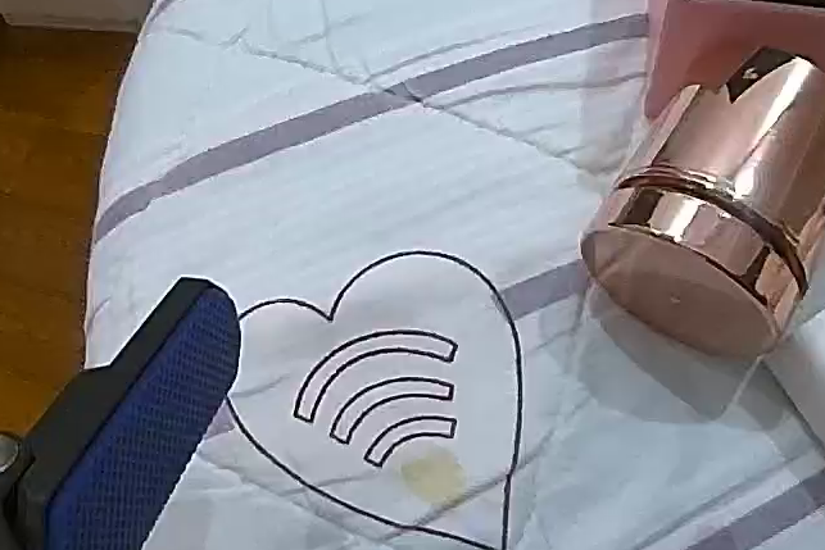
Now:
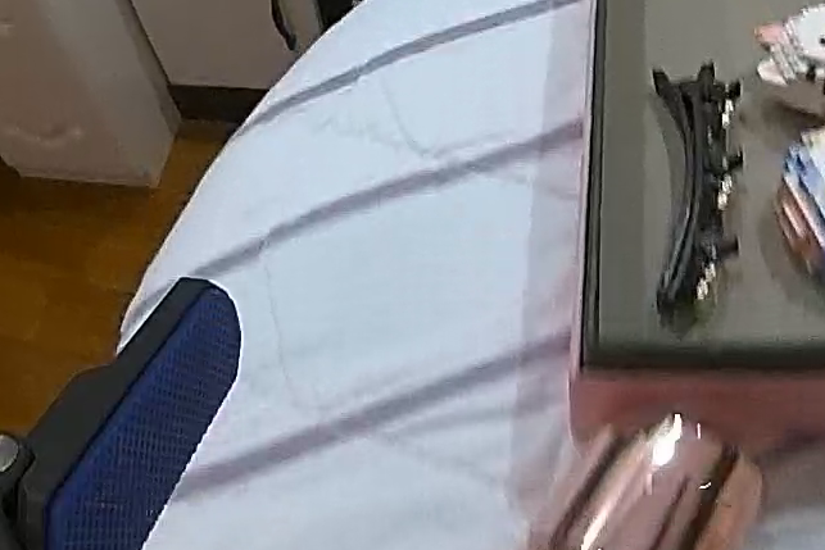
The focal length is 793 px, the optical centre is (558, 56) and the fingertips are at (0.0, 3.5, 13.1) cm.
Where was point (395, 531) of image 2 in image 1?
[448, 206]
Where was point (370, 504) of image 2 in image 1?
[419, 177]
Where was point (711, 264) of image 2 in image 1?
out of view
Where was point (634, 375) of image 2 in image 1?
[731, 2]
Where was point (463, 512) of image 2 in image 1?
[528, 185]
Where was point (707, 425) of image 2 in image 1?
[808, 59]
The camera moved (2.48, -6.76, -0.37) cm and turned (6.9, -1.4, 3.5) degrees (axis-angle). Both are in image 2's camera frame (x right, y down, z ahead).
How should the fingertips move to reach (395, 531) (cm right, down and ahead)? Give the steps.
Same point in image 1: (448, 206)
Lens distortion: too large to triangulate
Depth ≈ 17.8 cm
Right of the camera ≈ -4.3 cm
Down from the camera ≈ 12.5 cm
Offset = (right, down, depth) - fingertips = (-4.3, 12.5, 17.8) - (0.0, 3.5, 13.1) = (-4.3, 9.0, 4.7) cm
Between the fingers? no
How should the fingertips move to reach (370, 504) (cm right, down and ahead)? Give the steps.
Same point in image 1: (419, 177)
Lens distortion: too large to triangulate
Depth ≈ 18.3 cm
Right of the camera ≈ -5.0 cm
Down from the camera ≈ 12.0 cm
Offset = (right, down, depth) - fingertips = (-5.0, 12.0, 18.3) - (0.0, 3.5, 13.1) = (-5.0, 8.5, 5.2) cm
Between the fingers? no
